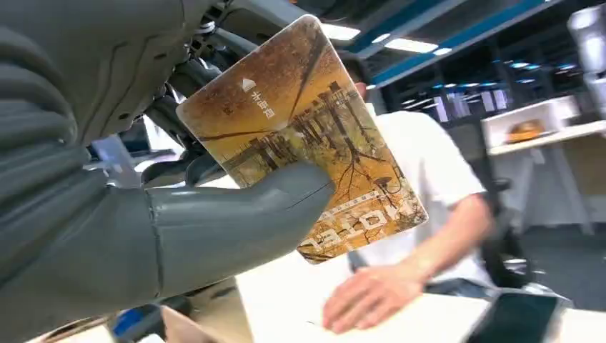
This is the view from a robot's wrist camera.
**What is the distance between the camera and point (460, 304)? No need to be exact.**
40 centimeters

